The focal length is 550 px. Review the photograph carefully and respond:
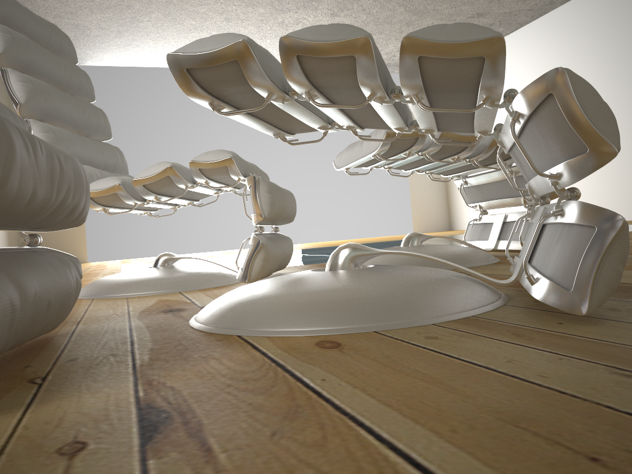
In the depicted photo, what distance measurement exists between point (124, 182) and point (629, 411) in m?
1.41

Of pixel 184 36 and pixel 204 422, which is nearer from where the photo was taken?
pixel 204 422

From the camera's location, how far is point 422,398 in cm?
42

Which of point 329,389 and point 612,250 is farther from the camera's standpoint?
point 612,250

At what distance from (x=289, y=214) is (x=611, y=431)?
4.96ft

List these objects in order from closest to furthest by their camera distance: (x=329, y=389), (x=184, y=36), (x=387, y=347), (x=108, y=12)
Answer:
(x=329, y=389)
(x=387, y=347)
(x=108, y=12)
(x=184, y=36)

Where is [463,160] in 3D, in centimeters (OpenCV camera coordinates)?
(45, -19, 169)

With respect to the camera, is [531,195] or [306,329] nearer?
[306,329]

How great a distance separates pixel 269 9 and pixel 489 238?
4.45m

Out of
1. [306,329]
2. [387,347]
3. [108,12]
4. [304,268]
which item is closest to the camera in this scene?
[387,347]

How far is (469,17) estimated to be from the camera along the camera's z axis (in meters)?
6.27

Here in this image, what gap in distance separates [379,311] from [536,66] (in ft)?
21.8

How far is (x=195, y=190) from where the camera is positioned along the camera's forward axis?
67.0 inches

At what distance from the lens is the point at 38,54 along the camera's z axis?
5.56ft

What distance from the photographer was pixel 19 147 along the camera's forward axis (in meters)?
0.57

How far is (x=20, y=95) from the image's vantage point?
1537 millimetres

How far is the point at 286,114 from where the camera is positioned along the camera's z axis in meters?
1.00

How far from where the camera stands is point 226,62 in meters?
0.74

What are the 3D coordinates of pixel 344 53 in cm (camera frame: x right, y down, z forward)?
(4, -21, 70)

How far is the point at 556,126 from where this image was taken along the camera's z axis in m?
0.66

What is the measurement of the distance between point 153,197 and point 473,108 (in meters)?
1.08

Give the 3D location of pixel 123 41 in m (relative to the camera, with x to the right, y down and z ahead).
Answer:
(-2.16, -2.01, 6.11)

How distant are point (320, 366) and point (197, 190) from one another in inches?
49.2
